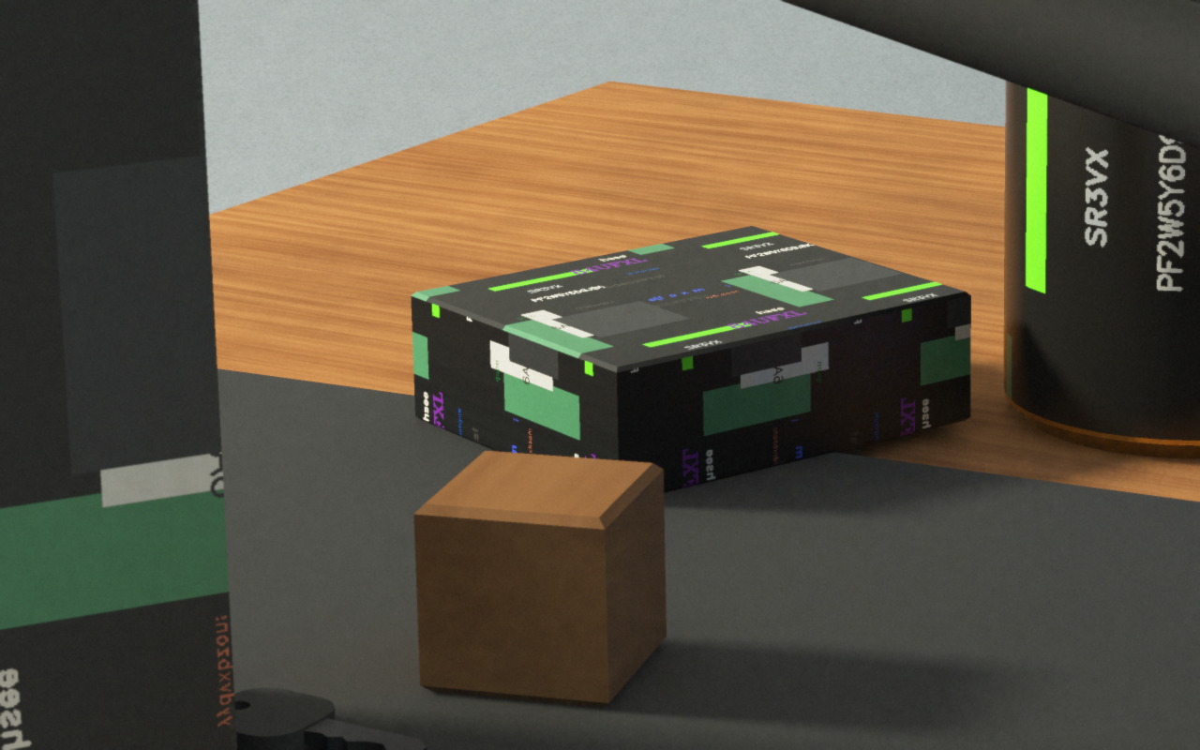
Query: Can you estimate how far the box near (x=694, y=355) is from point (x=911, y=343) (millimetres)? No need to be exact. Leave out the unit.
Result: 53
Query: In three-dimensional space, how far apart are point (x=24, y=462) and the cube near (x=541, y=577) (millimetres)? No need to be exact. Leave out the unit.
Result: 116
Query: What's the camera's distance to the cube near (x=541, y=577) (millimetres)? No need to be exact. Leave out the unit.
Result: 623
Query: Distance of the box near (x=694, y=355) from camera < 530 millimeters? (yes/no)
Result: no
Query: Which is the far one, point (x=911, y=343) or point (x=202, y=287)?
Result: point (x=911, y=343)
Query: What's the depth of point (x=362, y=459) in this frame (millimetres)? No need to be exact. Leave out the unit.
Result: 759
